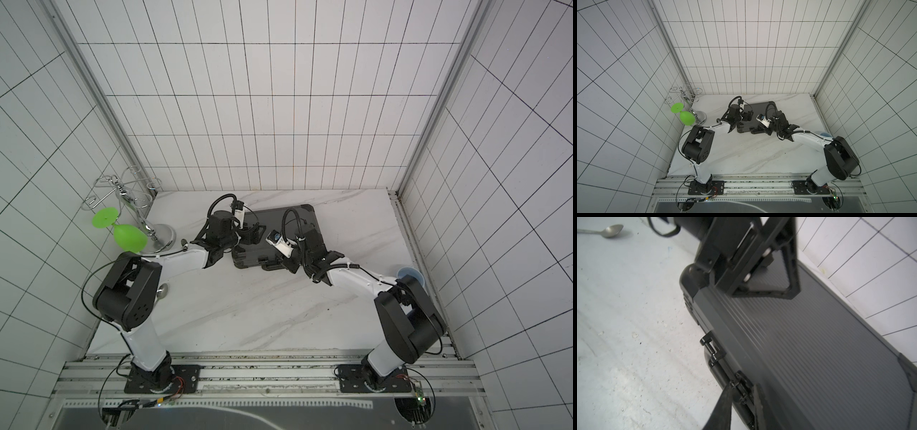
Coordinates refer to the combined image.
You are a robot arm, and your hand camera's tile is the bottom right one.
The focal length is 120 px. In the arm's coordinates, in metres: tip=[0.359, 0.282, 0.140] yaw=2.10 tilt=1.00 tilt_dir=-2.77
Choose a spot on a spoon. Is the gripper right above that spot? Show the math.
Spoon: pixel (612, 230)
Spot straight below the gripper: (737, 393)
Gap right in the image ≈ -0.294 m
Gap up in the image ≈ 0.303 m
Image right, in the arm's axes = (cos(yaw), sin(yaw)) = (cos(2.10), sin(2.10)) = (-0.505, 0.863)
Image up, in the arm's axes = (-sin(yaw), cos(yaw)) = (-0.863, -0.505)
Move = gap right * image right + gap up * image up = -0.294 * (-0.505, 0.863) + 0.303 * (-0.863, -0.505) = (-0.113, -0.407) m
New position = tip + move = (0.359, 0.282) + (-0.113, -0.407) = (0.246, -0.125) m
Length of the move = sqrt((-0.113)^2 + (-0.407)^2) = 0.422 m
Lined up (within 0.02 m)? 0.422 >= 0.02, so no
